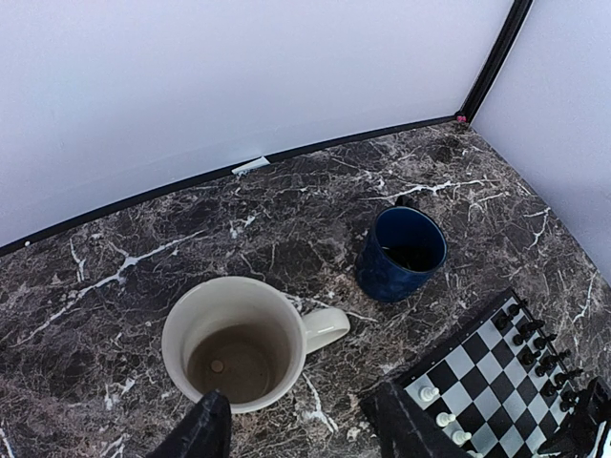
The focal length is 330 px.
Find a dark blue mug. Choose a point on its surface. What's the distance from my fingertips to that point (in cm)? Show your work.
Where the fingertips would meet: pixel (305, 403), depth ≈ 9.2 cm
Dark blue mug: pixel (404, 250), depth ≈ 39.8 cm
Forward = object depth − fingertip depth = 39.8 − 9.2 = 30.6 cm
Right of the fingertips ≈ 13.2 cm
Down from the fingertips ≈ -2.9 cm
Total distance = √(forward² + right² + down²) = √(30.6² + 13.2² + (-2.9)²) = 33.5 cm
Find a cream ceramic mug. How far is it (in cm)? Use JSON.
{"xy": [236, 338], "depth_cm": 30.3}
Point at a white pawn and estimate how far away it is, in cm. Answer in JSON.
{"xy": [444, 419], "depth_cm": 28.3}
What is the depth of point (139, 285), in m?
0.347
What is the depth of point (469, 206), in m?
0.508
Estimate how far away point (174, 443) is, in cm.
6.2
